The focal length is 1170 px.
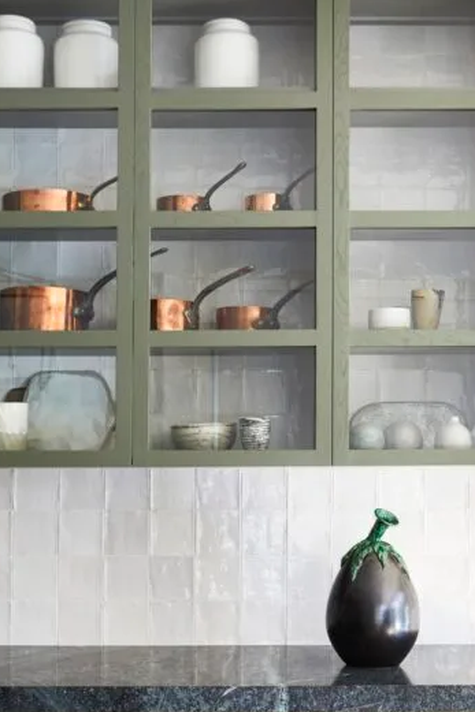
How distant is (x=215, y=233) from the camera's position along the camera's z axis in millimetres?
2865

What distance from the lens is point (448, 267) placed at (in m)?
2.87

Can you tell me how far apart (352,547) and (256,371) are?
515 millimetres

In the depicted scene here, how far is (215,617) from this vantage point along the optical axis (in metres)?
3.04

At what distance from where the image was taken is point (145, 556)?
10.0 feet

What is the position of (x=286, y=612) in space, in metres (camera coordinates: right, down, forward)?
(0.13, 0.68, 3.05)

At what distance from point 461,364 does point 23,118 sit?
122 cm

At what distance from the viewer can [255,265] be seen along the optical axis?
2.86 meters

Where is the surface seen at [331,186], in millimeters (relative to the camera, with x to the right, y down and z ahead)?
(224, -402, 2849)

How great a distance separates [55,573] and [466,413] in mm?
1140

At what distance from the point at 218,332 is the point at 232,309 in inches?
2.8

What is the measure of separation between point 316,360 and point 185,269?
39 cm

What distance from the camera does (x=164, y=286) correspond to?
284 cm

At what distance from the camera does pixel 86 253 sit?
284cm

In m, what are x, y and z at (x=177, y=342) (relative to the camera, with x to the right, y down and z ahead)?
(-0.14, -0.03, 2.80)

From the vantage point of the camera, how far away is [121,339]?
9.16ft

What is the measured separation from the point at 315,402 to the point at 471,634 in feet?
2.66

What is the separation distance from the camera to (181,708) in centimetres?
240
